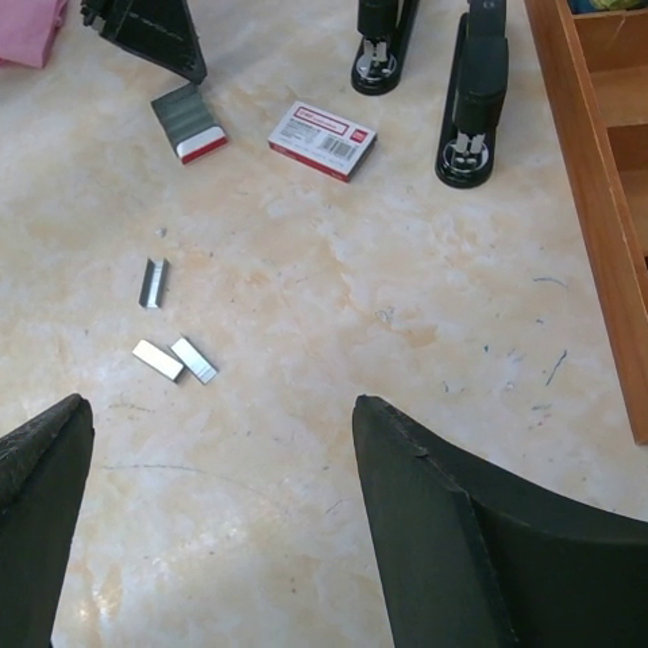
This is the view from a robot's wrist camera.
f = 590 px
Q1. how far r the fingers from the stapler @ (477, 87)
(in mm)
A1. Approximately 280 mm.

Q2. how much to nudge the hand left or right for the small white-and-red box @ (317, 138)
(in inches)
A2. That's 2.3 in to the right.

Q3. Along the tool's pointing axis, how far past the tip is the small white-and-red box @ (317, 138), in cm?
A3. Roughly 28.9 cm ahead of the tips.

